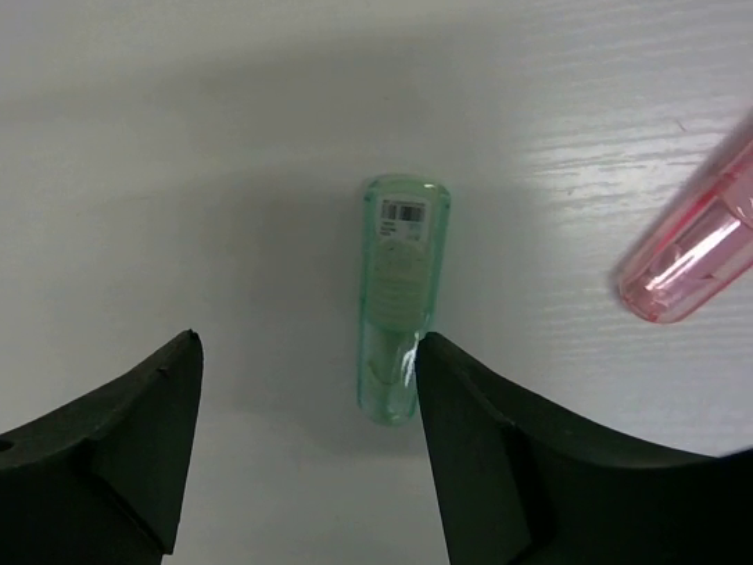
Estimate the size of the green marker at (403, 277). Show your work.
Real size ≈ 8.5 cm
Opposite edges: (398, 424), (408, 176)
Size in pixels = √((408 − 398)² + (424 − 176)²) = 248 px
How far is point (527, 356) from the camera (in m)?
0.180
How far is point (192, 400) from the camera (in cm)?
13.4
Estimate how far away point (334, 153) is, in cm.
18.4
